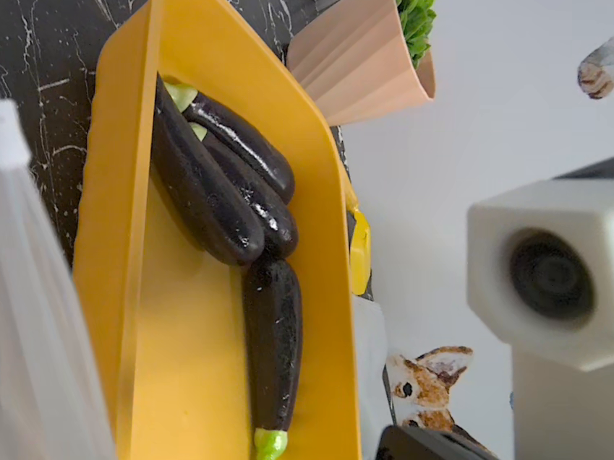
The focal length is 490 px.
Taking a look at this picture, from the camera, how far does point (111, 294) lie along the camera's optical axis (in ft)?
0.665

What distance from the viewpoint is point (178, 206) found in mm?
338

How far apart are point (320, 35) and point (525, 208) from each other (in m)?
0.496

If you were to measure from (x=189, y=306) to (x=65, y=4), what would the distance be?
0.674 ft

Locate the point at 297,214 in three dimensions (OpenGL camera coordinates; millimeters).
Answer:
(-12, 13, -455)

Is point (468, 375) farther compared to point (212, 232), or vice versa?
point (468, 375)

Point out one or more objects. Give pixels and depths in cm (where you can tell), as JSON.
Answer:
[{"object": "yellow tray", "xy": [123, 230], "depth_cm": 21.1}, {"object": "white slider", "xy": [3, 131]}]

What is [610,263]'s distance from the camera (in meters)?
0.099

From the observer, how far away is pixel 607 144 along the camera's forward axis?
66.1 centimetres

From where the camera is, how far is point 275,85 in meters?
0.405

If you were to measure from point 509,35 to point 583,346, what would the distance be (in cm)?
64.9

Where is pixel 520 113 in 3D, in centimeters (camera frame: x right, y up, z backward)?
(22.5, 12.1, -68.6)

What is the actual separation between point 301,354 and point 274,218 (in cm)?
10.5

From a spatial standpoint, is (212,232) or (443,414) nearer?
(212,232)

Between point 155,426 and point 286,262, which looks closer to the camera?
point 155,426

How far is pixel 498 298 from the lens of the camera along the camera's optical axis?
0.118 m

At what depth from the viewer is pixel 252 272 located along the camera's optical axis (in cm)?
40.7

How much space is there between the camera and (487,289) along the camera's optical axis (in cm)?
12.0
